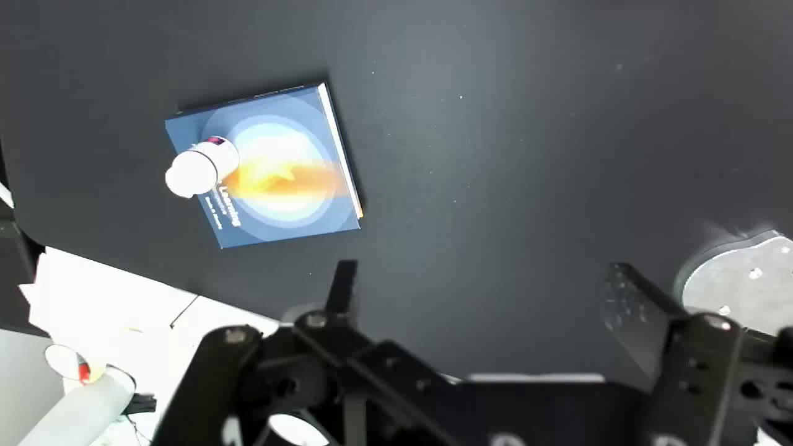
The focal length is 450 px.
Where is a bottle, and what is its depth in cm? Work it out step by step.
Location: (202, 166)
Opposite edges: (168, 186), (236, 148)
Apparent span = sqrt((236 - 168)^2 + (186 - 148)^2) = 78 px
Real span: about 10.5 cm
Depth = focal length * real span / apparent span = 450 * 10.5 / 78 = 60.6 cm
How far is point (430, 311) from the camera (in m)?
0.78
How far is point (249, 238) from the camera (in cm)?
71.1
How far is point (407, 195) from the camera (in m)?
0.68
